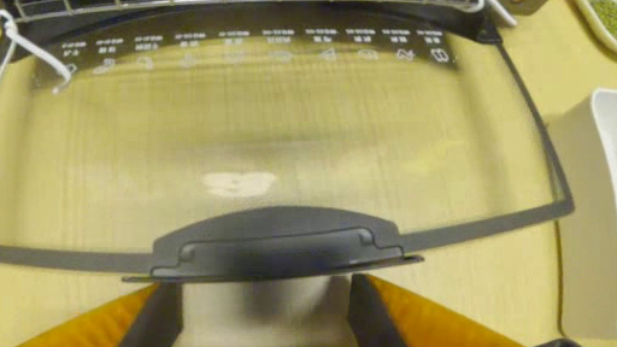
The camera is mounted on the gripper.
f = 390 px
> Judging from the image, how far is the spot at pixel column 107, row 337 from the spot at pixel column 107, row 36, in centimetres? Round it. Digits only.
19
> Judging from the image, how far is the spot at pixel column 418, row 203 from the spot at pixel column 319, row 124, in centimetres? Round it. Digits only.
7
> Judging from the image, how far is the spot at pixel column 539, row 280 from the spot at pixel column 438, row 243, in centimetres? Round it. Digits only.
8
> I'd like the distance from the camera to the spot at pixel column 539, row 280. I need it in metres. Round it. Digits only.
0.19
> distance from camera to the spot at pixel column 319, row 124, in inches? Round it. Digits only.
8
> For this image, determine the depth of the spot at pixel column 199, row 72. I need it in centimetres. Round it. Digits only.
20
